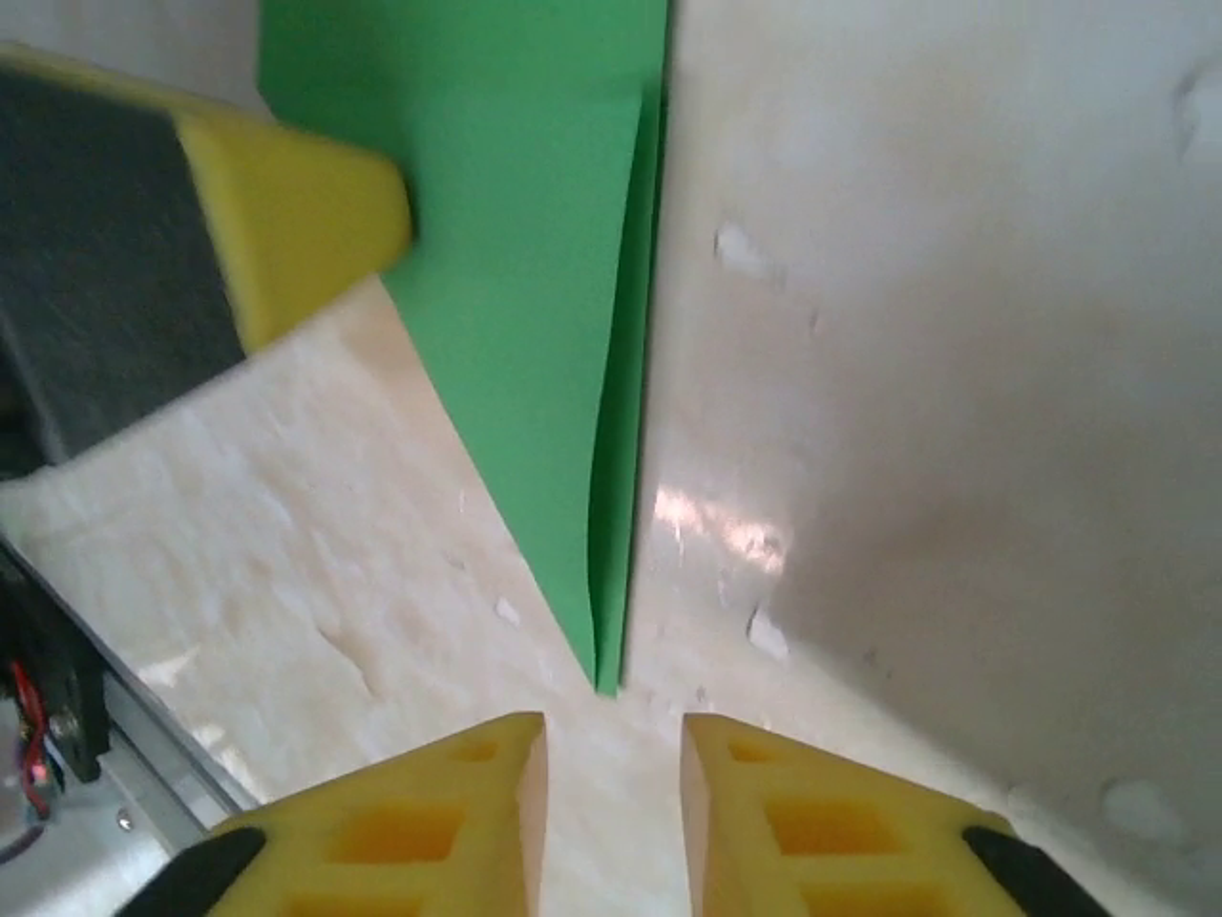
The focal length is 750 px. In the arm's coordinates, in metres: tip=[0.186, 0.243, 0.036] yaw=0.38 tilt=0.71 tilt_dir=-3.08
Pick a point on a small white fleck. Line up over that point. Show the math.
Small white fleck: at (766, 635)
Spot straight below the gripper: (734, 660)
Gap right in the picture ≈ 0.006 m
Gap up in the picture ≈ 0.006 m
Picture right, in the arm's axes = (cos(yaw), sin(yaw)) = (cos(0.38), sin(0.38)) = (0.929, 0.371)
Picture up, in the arm's axes = (-sin(yaw), cos(yaw)) = (-0.371, 0.929)
Move = gap right · picture right + gap up · picture up = 0.006 · (0.929, 0.371) + 0.006 · (-0.371, 0.929) = (0.003, 0.008) m
Target = tip + move = (0.186, 0.243) + (0.003, 0.008) = (0.189, 0.251) m
Distance to move = √(0.003² + 0.008²) = 0.009 m
Already lined up (within 0.02 m)? 0.009 < 0.02, so yes
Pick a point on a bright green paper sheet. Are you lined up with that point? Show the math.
Bright green paper sheet: at (516, 109)
Spot straight below the gripper: (734, 660)
Gap right in the picture ≈ -0.042 m
Gap up in the picture ≈ 0.084 m
Picture right, in the arm's axes = (cos(yaw), sin(yaw)) = (cos(0.38), sin(0.38)) = (0.929, 0.371)
Picture up, in the arm's axes = (-sin(yaw), cos(yaw)) = (-0.371, 0.929)
Move = gap right · picture right + gap up · picture up = -0.042 · (0.929, 0.371) + 0.084 · (-0.371, 0.929) = (-0.070, 0.062) m
Target = tip + move = (0.186, 0.243) + (-0.070, 0.062) = (0.116, 0.305) m
Distance to move = √((-0.070)² + 0.062²) = 0.094 m
Lined up (within 0.02 m)? 0.094 ≥ 0.02, so no
